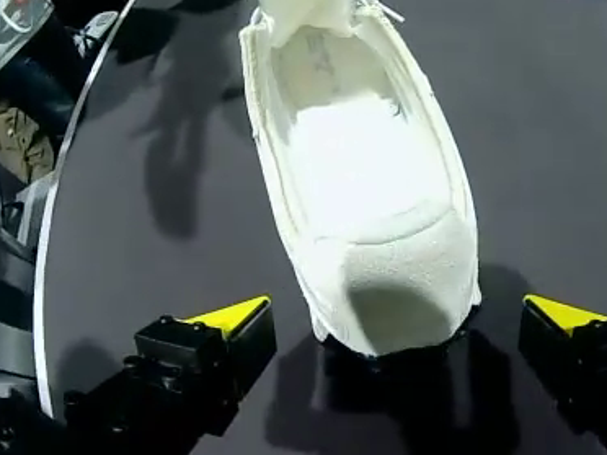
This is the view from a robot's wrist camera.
Q: Range to the point at (x=598, y=206) (centimeters)? Round it. Reply in plain English.
A: The camera is separated from the point at (x=598, y=206) by 16 cm.
Q: Next: the point at (x=149, y=310) or the point at (x=225, y=131), which is closer to the camera? Reply in plain English.
A: Of the point at (x=149, y=310) and the point at (x=225, y=131), nearest the camera position is the point at (x=149, y=310).
Q: Give the depth of the point at (x=469, y=93) relative to the camera. In centimeters, please. Round it. Reply in plain English.
A: The range from the camera to the point at (x=469, y=93) is 22 cm.
